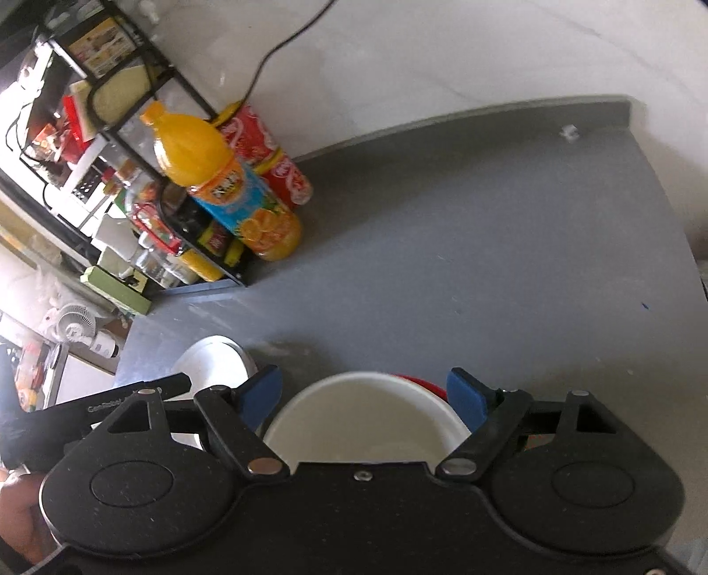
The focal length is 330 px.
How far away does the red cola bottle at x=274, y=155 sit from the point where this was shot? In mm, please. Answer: I'd estimate 468 mm.
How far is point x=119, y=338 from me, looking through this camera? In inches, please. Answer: The camera is 51.9 in from point x=119, y=338.
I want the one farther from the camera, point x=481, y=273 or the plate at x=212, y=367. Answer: The plate at x=212, y=367 is further away.
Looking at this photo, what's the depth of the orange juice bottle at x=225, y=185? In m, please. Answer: Around 0.370 m.
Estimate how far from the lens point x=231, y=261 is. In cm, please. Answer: 48.6 cm, roughly.
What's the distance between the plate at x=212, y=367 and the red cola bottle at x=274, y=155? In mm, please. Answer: The distance is about 332 mm.
